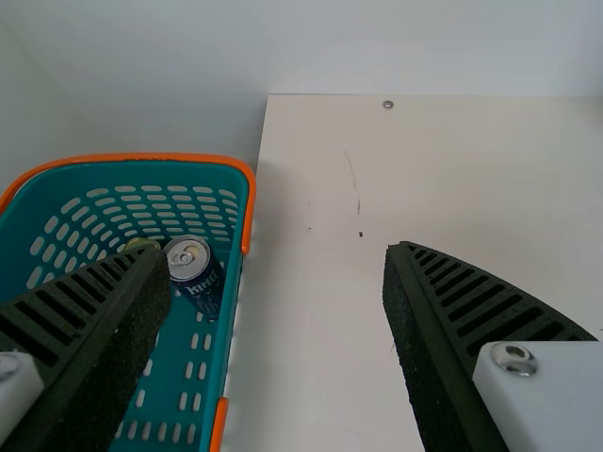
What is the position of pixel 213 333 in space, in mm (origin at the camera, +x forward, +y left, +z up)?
(500, 120, -155)

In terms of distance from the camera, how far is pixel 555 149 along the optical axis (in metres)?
0.455

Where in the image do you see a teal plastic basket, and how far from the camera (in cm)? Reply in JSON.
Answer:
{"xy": [24, 253], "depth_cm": 39.0}

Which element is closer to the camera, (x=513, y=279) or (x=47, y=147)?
(x=513, y=279)

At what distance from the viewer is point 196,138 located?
60.9 centimetres

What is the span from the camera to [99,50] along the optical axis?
1.571 feet

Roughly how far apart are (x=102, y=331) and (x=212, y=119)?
1.739 ft

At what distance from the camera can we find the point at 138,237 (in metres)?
0.535

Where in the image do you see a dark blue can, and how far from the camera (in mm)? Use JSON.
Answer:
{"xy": [200, 277], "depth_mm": 387}

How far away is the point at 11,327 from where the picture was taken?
7.7cm

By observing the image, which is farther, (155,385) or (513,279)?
(155,385)

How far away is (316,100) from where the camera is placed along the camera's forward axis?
51.5cm

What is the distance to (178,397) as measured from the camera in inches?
18.15

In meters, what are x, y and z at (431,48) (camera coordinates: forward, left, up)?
(0.450, -0.160, 0.212)

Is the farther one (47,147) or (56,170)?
(47,147)

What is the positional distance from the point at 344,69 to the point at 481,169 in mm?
217

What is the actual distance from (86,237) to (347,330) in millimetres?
354

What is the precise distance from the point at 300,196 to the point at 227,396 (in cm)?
22.7

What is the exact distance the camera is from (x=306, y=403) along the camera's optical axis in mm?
330
